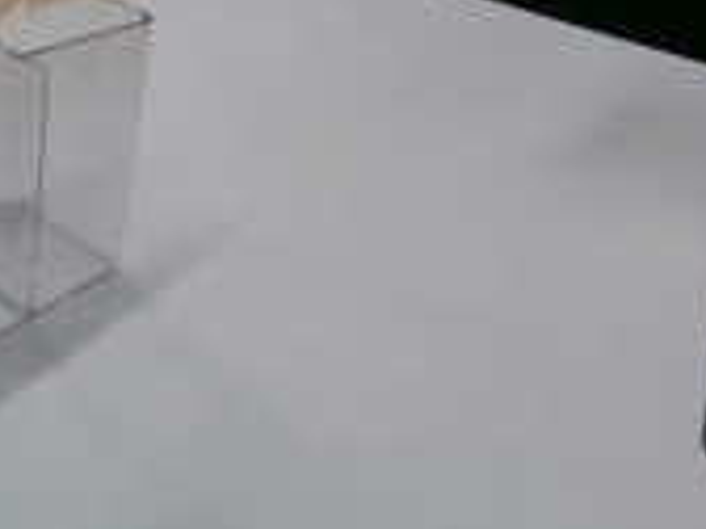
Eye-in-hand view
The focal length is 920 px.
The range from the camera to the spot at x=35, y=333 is 26 cm.
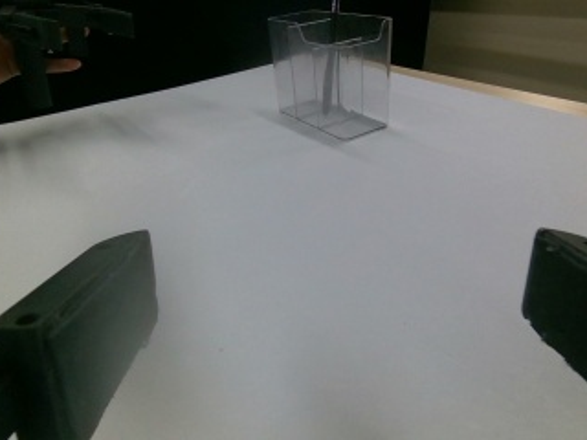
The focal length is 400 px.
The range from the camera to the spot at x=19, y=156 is 44 cm.
